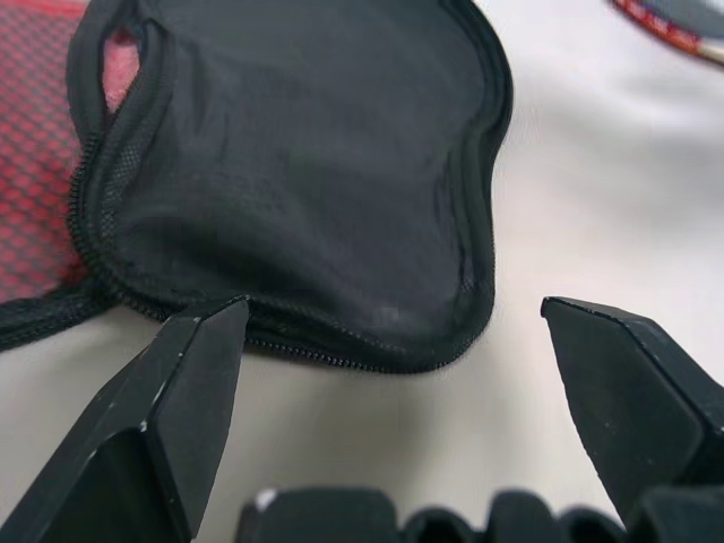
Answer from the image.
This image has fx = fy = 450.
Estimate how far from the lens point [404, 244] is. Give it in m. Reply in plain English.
In this image, the depth of point [404, 244] is roughly 0.148 m.
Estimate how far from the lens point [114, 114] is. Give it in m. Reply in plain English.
In this image, the depth of point [114, 114] is roughly 0.126 m.
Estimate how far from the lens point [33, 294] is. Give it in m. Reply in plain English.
In this image, the depth of point [33, 294] is roughly 0.104 m.
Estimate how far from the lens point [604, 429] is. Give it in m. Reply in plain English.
In this image, the depth of point [604, 429] is roughly 0.078 m.
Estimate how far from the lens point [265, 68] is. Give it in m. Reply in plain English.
In this image, the depth of point [265, 68] is roughly 0.168 m.
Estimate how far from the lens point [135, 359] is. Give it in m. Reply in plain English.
In this image, the depth of point [135, 359] is roughly 0.070 m.
